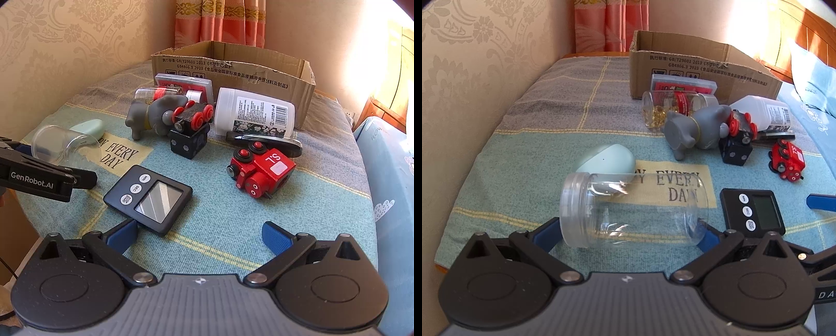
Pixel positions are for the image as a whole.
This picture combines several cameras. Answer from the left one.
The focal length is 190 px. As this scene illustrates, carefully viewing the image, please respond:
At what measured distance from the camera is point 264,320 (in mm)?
38

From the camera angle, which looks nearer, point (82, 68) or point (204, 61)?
point (204, 61)

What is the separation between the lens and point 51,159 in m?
0.18

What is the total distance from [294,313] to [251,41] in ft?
2.93

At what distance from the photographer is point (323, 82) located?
0.85 meters

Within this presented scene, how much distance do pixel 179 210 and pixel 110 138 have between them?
14.8 cm

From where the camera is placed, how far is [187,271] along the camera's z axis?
127 millimetres

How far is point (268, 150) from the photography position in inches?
7.13

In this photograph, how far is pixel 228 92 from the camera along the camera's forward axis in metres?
0.18

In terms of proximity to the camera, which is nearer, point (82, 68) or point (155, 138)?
point (155, 138)

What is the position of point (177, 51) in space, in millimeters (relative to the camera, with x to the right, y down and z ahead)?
(-45, -239, 306)

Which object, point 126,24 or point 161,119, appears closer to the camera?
point 161,119

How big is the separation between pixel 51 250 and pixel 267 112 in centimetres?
20.1

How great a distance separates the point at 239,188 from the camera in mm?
180

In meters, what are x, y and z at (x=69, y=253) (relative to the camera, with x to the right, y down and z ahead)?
(-0.054, 0.032, 0.061)

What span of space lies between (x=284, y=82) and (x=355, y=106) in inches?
42.53

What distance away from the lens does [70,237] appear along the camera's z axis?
135 mm
